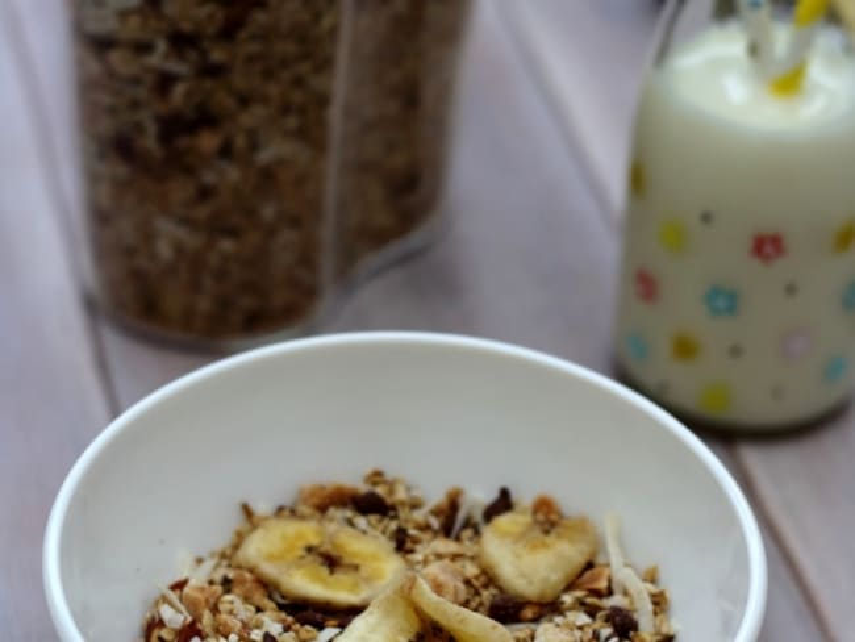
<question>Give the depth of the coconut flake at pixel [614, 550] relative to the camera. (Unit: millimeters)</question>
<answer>Roughly 468 mm.</answer>
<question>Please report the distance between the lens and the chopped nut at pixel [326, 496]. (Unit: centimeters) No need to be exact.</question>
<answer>48 cm from the camera.</answer>
